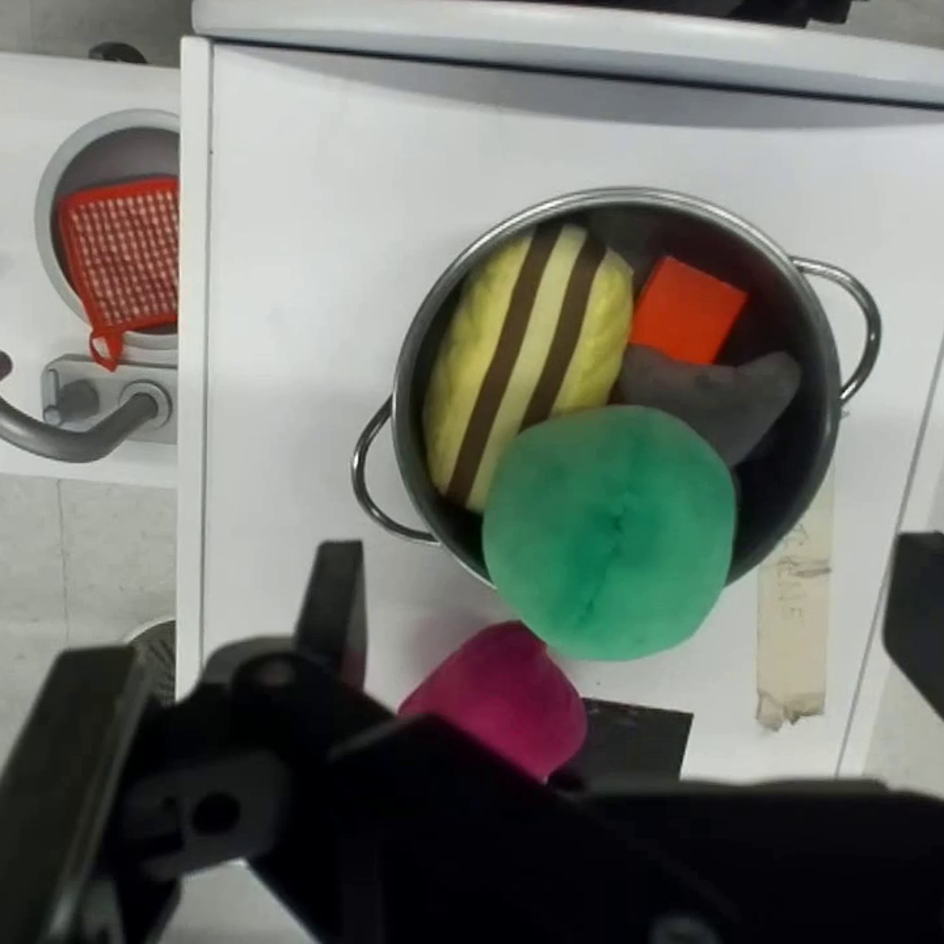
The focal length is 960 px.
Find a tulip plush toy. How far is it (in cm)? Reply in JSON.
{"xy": [502, 696], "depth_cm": 30.7}
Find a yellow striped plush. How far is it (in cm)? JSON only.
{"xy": [525, 354], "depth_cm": 26.7}
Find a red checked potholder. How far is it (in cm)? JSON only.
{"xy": [125, 256], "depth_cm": 70.0}
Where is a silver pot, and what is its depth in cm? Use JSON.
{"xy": [820, 395], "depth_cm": 26.3}
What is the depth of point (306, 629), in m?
0.128
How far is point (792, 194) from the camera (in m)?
0.298
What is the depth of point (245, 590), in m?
0.344
